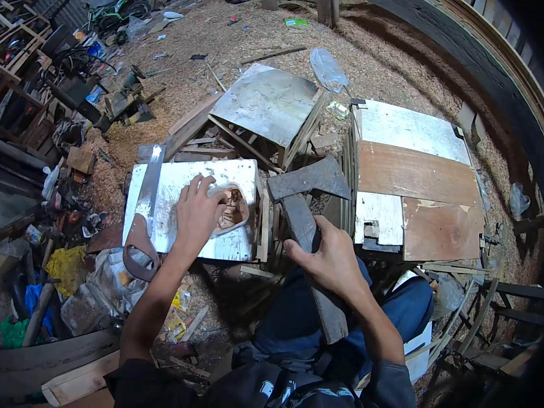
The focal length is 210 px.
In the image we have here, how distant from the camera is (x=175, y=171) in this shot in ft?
1.557

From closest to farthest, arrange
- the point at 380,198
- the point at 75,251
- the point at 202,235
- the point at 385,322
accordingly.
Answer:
the point at 385,322
the point at 202,235
the point at 380,198
the point at 75,251

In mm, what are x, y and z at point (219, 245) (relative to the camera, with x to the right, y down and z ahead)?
(-112, 89, 431)

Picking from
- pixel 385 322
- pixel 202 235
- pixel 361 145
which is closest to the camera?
pixel 385 322

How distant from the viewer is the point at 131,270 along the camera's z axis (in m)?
0.381

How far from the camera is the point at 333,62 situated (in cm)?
91.1

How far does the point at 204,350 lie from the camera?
25.62 inches

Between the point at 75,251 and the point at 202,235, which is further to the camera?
the point at 75,251

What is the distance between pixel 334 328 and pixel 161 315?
0.289m

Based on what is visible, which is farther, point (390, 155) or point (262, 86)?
point (262, 86)

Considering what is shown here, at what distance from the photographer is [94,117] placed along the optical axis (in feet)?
2.149

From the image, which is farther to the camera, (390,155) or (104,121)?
(104,121)

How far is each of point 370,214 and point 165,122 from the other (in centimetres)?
98.8

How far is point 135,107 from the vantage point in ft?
2.678

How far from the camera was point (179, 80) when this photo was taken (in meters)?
1.004

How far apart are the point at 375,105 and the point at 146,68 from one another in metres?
1.527

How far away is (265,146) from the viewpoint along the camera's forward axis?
808 mm

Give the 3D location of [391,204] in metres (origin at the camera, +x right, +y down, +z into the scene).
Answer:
(0.248, 0.000, 0.384)

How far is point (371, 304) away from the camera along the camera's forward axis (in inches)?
9.76

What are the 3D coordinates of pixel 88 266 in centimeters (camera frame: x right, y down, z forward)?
(-84.6, 30.2, 66.7)

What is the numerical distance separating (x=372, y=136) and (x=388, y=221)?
8.10 inches

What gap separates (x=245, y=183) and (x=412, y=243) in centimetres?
38.3

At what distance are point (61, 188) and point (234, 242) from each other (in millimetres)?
1207
